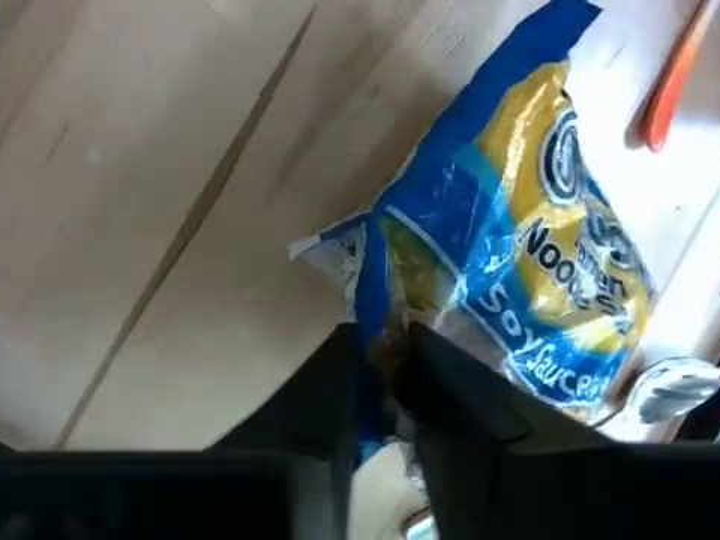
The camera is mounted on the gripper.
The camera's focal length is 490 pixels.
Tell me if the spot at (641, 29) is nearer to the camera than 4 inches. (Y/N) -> N
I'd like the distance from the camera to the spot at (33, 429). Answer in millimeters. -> 96 millimeters from the camera.
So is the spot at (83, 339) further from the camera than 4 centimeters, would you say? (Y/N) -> Y
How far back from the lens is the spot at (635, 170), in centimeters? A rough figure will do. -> I'd say 20 centimeters.
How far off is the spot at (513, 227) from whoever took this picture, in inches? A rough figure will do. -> Roughly 4 inches.
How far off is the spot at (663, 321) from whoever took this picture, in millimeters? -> The spot at (663, 321) sits about 263 millimeters away.
